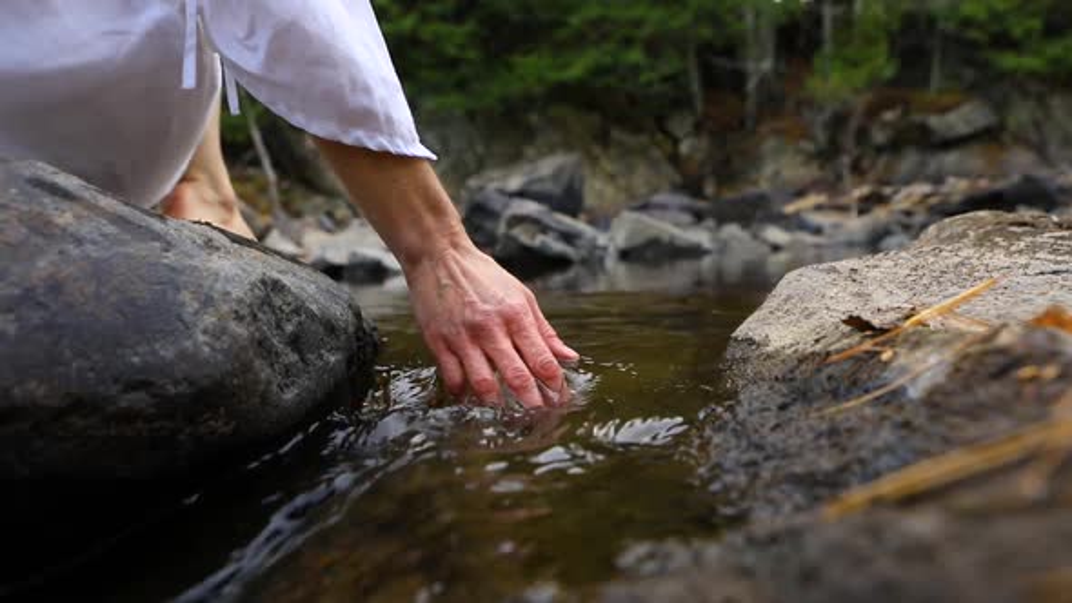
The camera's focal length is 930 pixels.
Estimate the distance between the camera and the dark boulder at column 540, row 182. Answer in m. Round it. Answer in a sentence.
The range from the camera to the dark boulder at column 540, row 182 is 4.4 meters.
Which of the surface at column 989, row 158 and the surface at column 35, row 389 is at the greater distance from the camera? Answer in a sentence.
For the surface at column 989, row 158 versus the surface at column 35, row 389, the deeper object is the surface at column 989, row 158.
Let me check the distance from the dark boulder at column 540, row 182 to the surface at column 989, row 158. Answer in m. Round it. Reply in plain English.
Straight-line distance, the dark boulder at column 540, row 182 to the surface at column 989, row 158: 3.7 meters.
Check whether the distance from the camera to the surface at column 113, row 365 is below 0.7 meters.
Yes.
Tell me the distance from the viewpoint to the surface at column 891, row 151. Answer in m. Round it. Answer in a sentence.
The surface at column 891, row 151 appears at a camera distance of 6.6 meters.
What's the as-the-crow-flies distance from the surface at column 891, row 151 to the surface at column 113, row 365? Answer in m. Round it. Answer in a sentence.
The actual distance between the surface at column 891, row 151 and the surface at column 113, row 365 is close to 6.7 meters.
